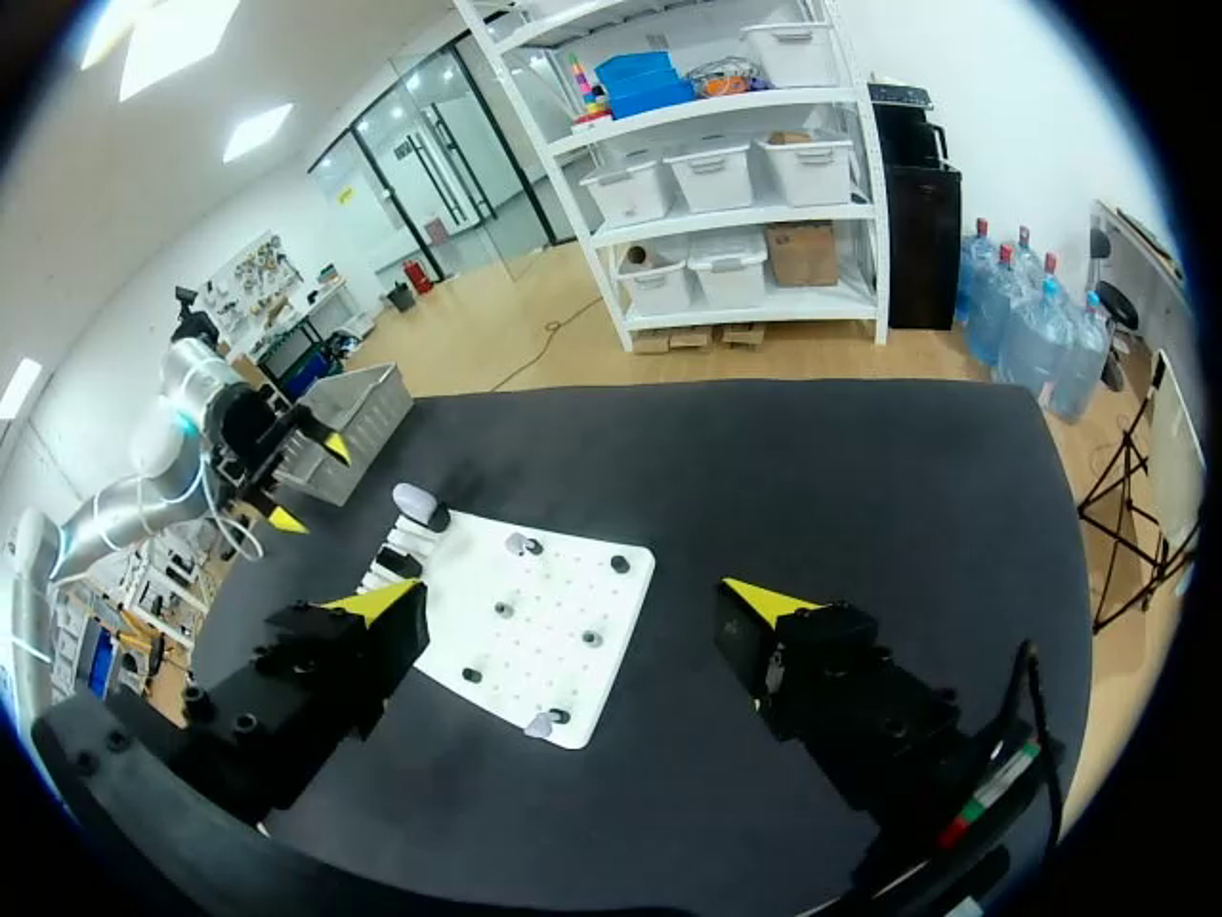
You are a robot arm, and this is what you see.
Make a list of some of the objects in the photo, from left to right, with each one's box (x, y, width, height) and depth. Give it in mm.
1. gray plastic basket: [275, 365, 137, 141], 539 mm
2. white pegboard: [388, 512, 267, 237], 290 mm
3. white plastic bin: [580, 151, 94, 74], 1272 mm
4. white storage shelf: [592, 189, 282, 59], 1104 mm
5. white plastic bin: [617, 250, 76, 65], 1539 mm
6. white storage shelf: [624, 269, 252, 63], 1291 mm
7. white plastic bin: [664, 136, 90, 76], 1094 mm
8. white plastic bin: [687, 227, 81, 82], 1346 mm
9. white plastic bin: [756, 132, 96, 74], 913 mm
10. brown cardboard box: [766, 222, 72, 65], 1315 mm

